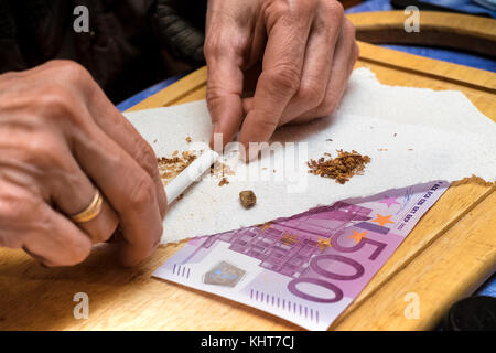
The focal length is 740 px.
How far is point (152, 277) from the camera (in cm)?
37.4
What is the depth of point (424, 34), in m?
0.588
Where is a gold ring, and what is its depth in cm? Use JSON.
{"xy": [89, 210], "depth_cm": 33.5}
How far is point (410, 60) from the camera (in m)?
0.541
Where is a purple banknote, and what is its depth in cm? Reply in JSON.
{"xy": [305, 256], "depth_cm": 37.7}
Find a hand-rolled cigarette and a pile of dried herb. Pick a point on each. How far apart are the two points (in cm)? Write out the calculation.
Hand-rolled cigarette: pixel (190, 174), depth ≈ 42.8 cm
Pile of dried herb: pixel (338, 166), depth ≈ 43.4 cm
Difference in the image plane ≈ 8.7 cm
Depth difference = 43.4 − 42.8 = 0.6 cm
Distance = √(difference in the image plane² + depth difference²) = √(8.7² + 0.6²) = 8.7 cm
